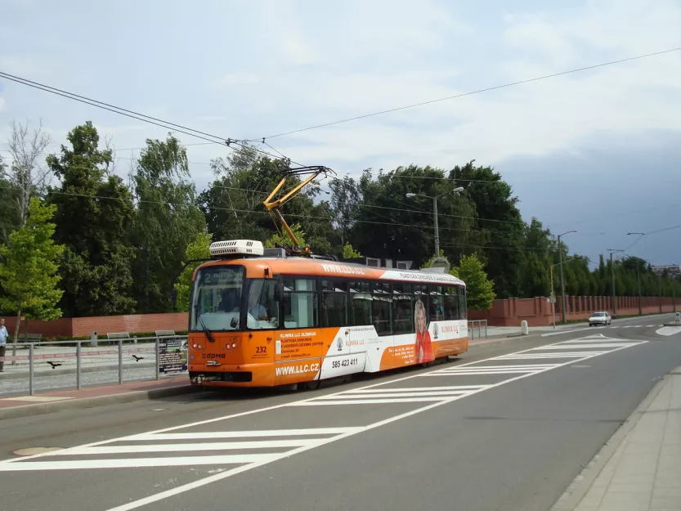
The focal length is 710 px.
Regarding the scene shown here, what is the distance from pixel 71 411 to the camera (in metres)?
14.2

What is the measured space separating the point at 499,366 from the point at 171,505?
17.8 meters

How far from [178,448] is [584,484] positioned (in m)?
5.23

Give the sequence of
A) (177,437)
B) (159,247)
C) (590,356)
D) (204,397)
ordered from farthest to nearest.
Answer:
(159,247) > (590,356) > (204,397) > (177,437)

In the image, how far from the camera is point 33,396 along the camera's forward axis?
15785 mm

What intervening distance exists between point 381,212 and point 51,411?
63.8 m

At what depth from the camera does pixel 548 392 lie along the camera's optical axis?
1552 cm

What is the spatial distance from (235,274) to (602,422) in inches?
316

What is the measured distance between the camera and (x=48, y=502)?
6729 mm

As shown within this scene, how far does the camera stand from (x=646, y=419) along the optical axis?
11.3 metres

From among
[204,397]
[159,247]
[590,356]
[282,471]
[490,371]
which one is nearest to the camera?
[282,471]

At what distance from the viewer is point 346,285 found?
60.2 ft

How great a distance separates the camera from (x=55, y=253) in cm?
3979

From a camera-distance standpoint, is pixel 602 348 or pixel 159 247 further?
pixel 159 247

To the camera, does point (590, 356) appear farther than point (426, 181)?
No

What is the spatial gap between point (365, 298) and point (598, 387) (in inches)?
246

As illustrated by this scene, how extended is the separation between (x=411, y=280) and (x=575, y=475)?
1410 centimetres

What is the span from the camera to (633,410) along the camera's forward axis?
41.9ft

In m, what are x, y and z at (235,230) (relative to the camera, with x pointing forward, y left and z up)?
(61.73, 9.19, 2.14)

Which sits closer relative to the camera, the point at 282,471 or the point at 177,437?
the point at 282,471

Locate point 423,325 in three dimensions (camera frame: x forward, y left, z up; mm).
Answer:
(22490, -2611, -2223)

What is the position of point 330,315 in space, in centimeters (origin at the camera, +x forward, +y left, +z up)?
(1748, 24, -147)

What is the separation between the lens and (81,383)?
18490 mm
